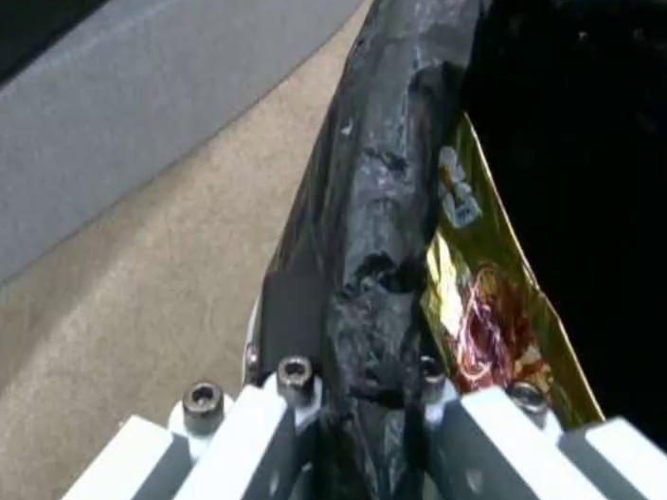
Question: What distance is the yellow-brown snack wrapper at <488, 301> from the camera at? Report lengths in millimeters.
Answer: It's 229 mm away.

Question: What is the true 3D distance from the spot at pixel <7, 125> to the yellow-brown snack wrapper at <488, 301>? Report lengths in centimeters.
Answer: I'd say 40.2 cm.

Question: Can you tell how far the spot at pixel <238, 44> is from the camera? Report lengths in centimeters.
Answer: 57.4 cm, roughly.

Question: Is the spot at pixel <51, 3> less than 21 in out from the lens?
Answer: Yep

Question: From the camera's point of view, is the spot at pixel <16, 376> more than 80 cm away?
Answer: Nope

